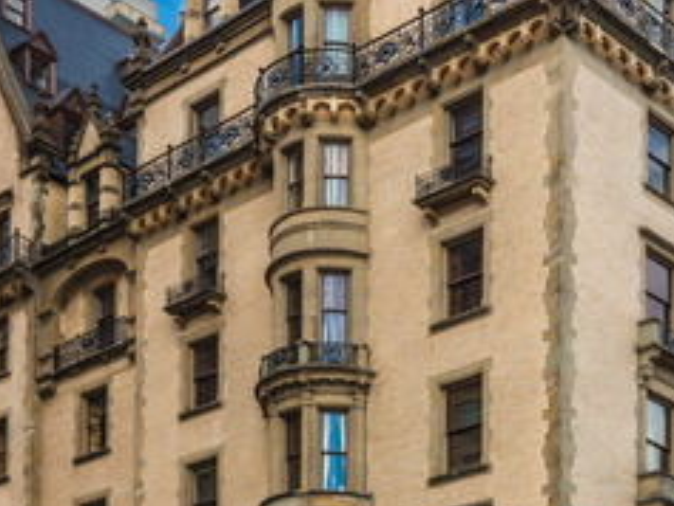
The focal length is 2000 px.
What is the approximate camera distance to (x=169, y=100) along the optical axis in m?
57.6

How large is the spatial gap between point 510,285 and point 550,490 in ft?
15.7

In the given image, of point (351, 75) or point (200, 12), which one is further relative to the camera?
point (200, 12)

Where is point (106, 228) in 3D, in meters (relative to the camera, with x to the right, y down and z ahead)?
(-6.32, -0.68, 56.95)

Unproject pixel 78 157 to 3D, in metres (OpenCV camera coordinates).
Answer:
(-7.46, -2.78, 59.90)

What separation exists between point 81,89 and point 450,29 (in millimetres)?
21153

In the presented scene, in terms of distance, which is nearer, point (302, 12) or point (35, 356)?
point (302, 12)

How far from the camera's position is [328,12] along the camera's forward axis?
49872mm

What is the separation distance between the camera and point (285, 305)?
47810 millimetres

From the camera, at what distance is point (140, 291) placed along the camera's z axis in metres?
55.9

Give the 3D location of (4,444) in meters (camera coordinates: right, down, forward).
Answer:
(-9.54, 5.56, 59.99)

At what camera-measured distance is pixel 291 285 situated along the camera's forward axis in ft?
157

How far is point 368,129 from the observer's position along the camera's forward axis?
4803 centimetres

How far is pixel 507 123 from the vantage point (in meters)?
44.9

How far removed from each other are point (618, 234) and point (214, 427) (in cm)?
1244

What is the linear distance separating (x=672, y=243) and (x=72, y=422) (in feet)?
64.0

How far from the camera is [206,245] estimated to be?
53.8 m

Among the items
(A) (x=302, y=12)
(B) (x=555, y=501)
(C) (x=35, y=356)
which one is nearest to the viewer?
(B) (x=555, y=501)

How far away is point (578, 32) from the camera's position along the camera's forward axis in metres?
44.3

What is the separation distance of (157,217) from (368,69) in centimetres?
973

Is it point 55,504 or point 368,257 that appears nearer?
point 368,257

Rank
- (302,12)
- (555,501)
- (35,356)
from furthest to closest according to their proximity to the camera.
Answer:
1. (35,356)
2. (302,12)
3. (555,501)

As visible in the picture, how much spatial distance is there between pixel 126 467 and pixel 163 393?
8.44 feet
